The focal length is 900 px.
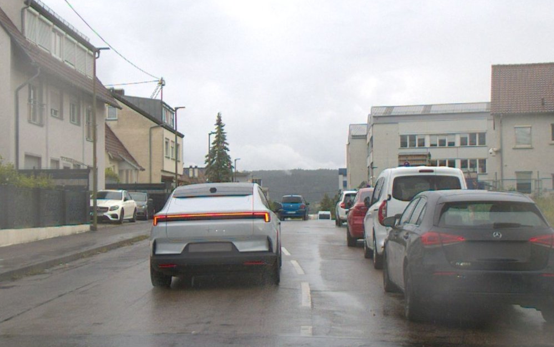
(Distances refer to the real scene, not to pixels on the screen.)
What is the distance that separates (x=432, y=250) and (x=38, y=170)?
24.2 m

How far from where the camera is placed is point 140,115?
68.4 metres

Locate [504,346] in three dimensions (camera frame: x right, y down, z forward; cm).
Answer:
(237, 172, 956)

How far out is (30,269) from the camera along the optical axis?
17318 millimetres

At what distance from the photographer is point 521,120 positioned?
65.2m

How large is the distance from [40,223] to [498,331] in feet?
59.7

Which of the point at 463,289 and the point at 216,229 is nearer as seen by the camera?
the point at 463,289

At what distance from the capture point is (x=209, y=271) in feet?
41.3

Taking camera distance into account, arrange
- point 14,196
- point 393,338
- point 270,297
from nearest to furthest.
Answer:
point 393,338
point 270,297
point 14,196

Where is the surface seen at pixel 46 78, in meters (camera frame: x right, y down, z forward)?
(-9.93, -3.92, 38.13)

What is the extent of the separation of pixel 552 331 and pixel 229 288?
15.3ft

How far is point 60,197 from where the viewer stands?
92.0ft

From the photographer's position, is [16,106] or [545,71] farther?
[545,71]

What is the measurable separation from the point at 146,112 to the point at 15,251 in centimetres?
4817

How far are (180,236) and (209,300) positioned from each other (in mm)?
978

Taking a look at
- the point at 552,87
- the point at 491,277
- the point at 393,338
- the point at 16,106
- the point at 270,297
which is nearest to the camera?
the point at 393,338

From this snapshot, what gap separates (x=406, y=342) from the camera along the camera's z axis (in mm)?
9021

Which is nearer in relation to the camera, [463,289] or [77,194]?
[463,289]

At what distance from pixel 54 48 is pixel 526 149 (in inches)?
1473

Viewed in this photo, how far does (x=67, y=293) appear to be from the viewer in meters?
13.3

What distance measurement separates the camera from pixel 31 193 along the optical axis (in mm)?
27268

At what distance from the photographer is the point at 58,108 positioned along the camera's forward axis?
40270 millimetres

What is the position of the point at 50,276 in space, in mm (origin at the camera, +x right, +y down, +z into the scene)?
(-4328, 1861, 16871)
